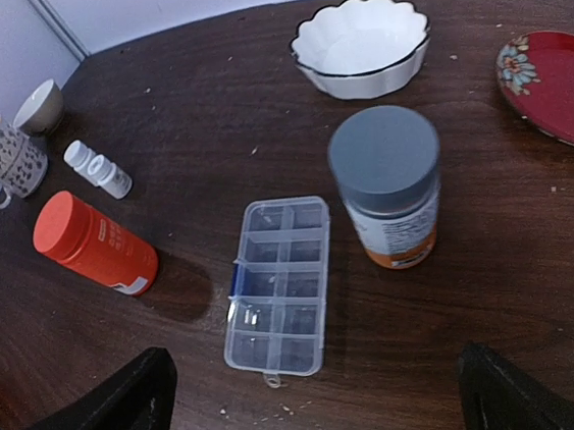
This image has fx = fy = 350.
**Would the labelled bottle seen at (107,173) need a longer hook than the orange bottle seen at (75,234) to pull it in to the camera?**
yes

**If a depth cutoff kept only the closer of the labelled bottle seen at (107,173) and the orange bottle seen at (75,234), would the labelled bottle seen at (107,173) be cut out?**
yes

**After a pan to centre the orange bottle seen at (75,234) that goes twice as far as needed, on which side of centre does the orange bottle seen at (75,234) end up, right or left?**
right

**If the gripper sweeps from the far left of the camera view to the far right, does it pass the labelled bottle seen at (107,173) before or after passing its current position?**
before

